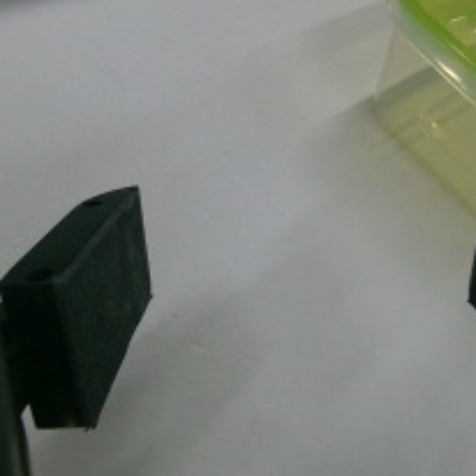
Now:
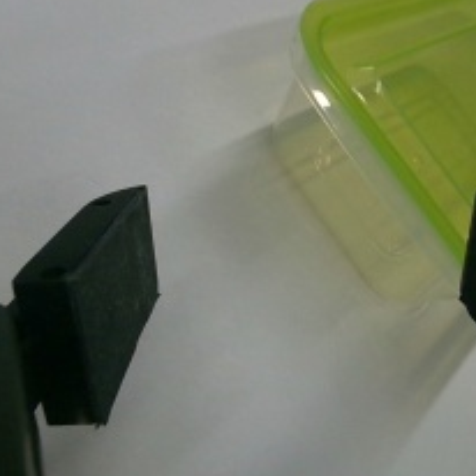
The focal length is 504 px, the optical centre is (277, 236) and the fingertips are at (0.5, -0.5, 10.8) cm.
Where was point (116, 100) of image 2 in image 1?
[226, 92]
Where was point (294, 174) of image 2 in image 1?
[400, 136]
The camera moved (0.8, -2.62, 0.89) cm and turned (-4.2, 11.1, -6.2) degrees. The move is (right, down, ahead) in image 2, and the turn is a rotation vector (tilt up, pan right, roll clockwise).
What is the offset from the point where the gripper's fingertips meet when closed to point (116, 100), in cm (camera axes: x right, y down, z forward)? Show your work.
Match in image 1: (226, 92)
Lens distortion: small
Without the rotation = (226, 92) rotated by (4.2, -11.1, 6.2) degrees = (141, 34)
Disparity in y = 34 - 100 = -66 px
Pixels from centre = 34 - 236 = -202 px
Depth = (focal length * move down - pixels from centre * move ahead) / disparity = (504 * (-2.62) - (-202) * 0.89) / (-66) = (-1320.48 - (-179.78)) / (-66) = -1140.7 / (-66) = 17.3 cm
Right of the camera = (x - centre x) * depth / focal length = (116 - 277) * 17.3 / 504 = -5.5 cm
Down from the camera = (y - centre y) * depth / focal length = (100 - 236) * 17.3 / 504 = -4.7 cm
Offset = (right, down, depth) - fingertips = (-5.5, -4.7, 17.3) - (0.5, -0.5, 10.8) = (-6.0, -4.2, 6.5) cm
Is that point where the fingertips would close? no
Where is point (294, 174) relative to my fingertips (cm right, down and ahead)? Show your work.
Match in image 1: (400, 136)
Lens distortion: small
Without the rotation = (400, 136) rotated by (4.2, -11.1, 6.2) degrees = (313, 109)
Disparity in y = 109 - 174 = -65 px
Pixels from centre = 109 - 236 = -127 px
Depth = (focal length * move down - pixels from centre * move ahead) / disparity = (504 * (-2.62) - (-127) * 0.89) / (-65) = (-1320.48 - (-113.03)) / (-65) = -1207.45 / (-65) = 18.6 cm
Right of the camera = (x - centre x) * depth / focal length = (294 - 277) * 18.6 / 504 = 0.6 cm
Down from the camera = (y - centre y) * depth / focal length = (174 - 236) * 18.6 / 504 = -2.3 cm
Offset = (right, down, depth) - fingertips = (0.6, -2.3, 18.6) - (0.5, -0.5, 10.8) = (0.1, -1.8, 7.8) cm
Is that point where the fingertips would close? no
